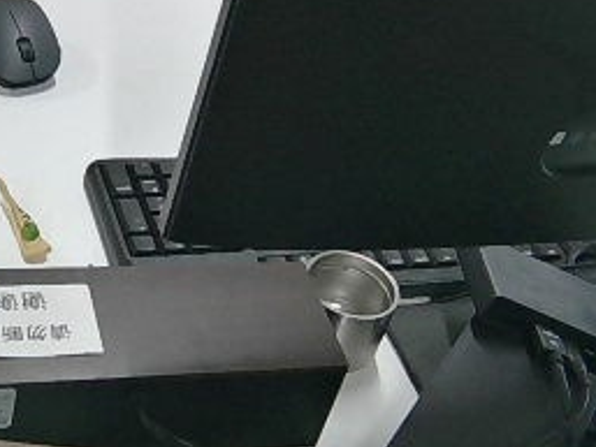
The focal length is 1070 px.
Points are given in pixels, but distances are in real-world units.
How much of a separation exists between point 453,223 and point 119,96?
0.36 meters

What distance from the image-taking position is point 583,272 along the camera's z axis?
761mm

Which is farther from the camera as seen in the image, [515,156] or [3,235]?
[3,235]

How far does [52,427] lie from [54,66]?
1.180 ft

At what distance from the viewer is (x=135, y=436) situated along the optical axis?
0.55m

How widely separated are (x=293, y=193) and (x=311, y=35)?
8.8 cm

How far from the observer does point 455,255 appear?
2.412 feet

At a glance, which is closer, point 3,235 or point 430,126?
point 430,126

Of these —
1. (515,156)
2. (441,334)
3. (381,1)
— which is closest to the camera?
(381,1)

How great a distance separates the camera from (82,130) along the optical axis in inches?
30.44

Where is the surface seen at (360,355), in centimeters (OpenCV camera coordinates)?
(3.6, 7.9, 64.9)

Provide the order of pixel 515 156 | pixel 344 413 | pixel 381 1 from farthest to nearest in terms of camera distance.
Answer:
1. pixel 344 413
2. pixel 515 156
3. pixel 381 1

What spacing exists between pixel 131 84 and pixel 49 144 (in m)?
0.11

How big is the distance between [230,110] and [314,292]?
0.587ft

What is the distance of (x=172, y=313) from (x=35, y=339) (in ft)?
0.25

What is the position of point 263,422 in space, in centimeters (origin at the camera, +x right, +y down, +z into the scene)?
(-1.9, 10.7, 57.6)

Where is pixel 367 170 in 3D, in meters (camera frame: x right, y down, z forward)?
(0.031, -0.024, 0.498)

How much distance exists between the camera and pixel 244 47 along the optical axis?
0.43 meters

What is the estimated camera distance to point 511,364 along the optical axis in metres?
0.64

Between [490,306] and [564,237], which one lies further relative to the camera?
[490,306]

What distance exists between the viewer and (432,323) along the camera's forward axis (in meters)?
0.70

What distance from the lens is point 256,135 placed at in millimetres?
464

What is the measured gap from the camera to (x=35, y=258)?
26.04 inches
